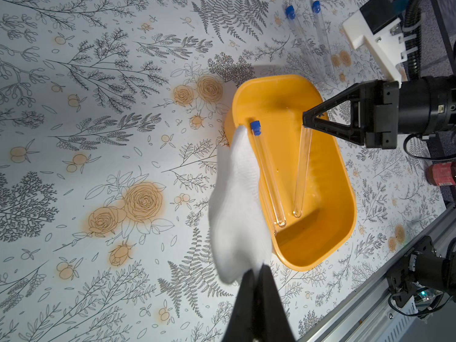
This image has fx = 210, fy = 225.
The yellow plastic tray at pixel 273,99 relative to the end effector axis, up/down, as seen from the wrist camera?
Up 13 millimetres

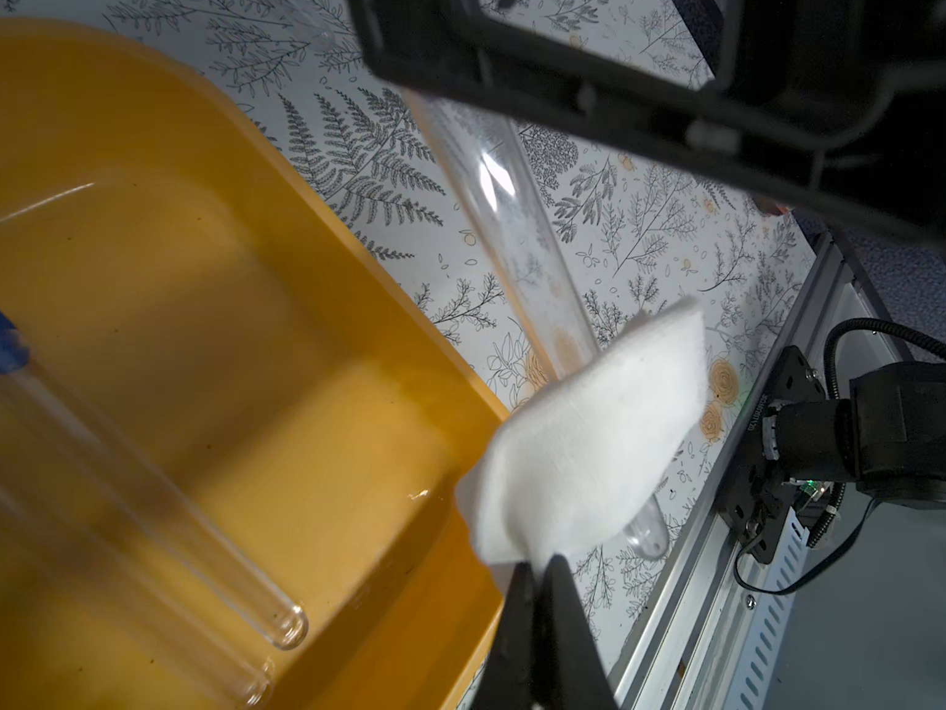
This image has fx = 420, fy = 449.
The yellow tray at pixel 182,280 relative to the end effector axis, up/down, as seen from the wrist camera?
Up 28 millimetres

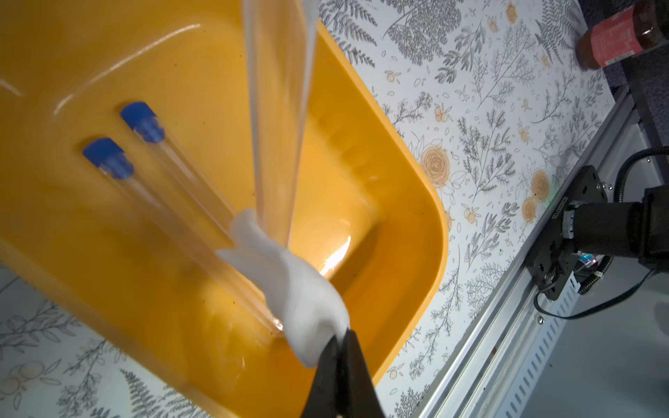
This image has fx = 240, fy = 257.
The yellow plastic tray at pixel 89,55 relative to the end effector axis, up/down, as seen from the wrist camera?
Up 99 millimetres

